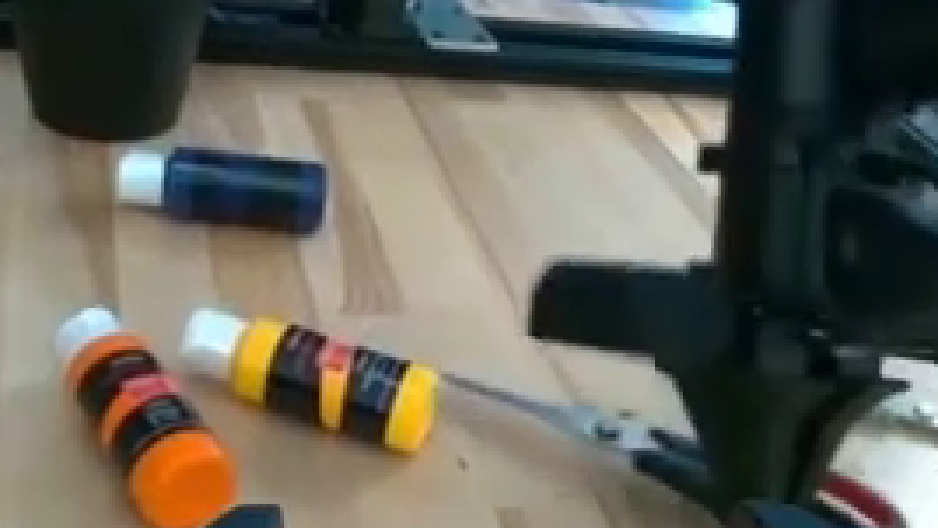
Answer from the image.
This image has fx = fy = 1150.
> Based on the image, is the yellow paint bottle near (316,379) less than 2cm across? Answer in JSON.
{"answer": false}
> For horizontal centring in the photo, must the yellow paint bottle travel left or right? Answer in JSON.
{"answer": "right"}
